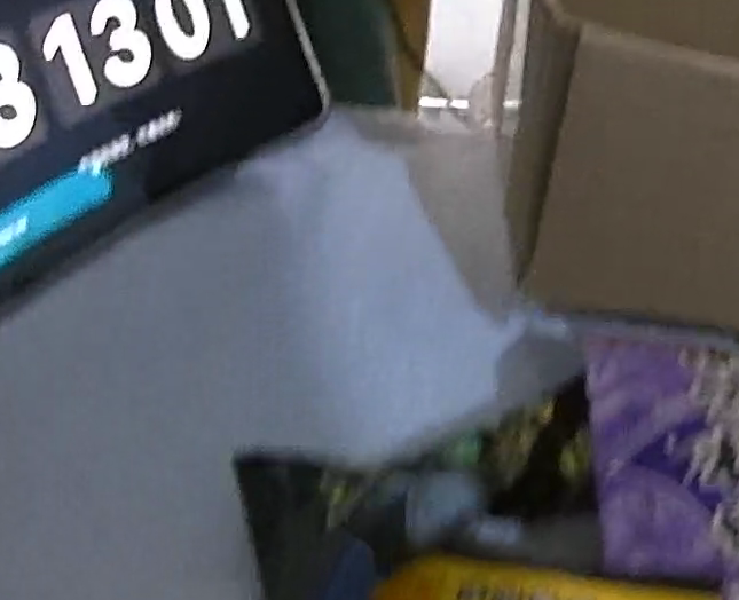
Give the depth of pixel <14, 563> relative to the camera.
Roughly 21.4 centimeters from the viewpoint.
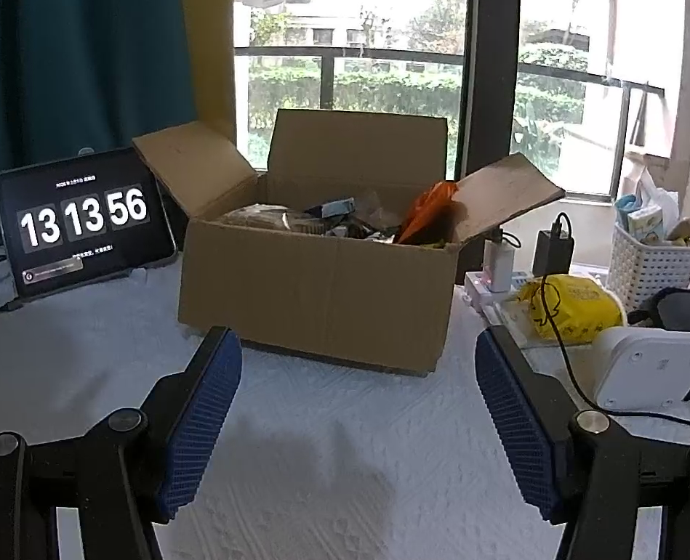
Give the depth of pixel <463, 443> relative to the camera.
Roughly 34.6 centimeters from the viewpoint.
